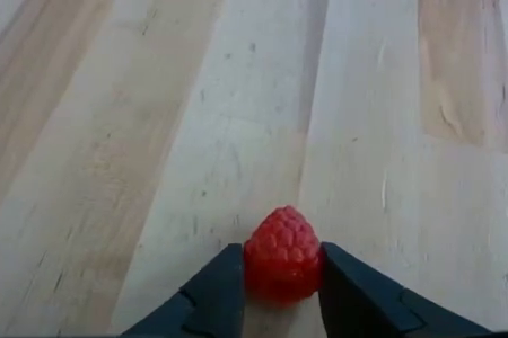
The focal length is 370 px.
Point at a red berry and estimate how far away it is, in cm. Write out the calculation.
Location: (283, 263)
Edges: (283, 207), (283, 304)
Apparent span = 304 - 207 = 97 px
Actual span ~ 2.7 cm
Distance from the camera = focal length * actual span / apparent span = 370 * 2.7 / 97 = 10.3 cm
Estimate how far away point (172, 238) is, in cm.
11.3
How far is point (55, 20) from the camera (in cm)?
14.6
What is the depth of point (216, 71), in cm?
14.4
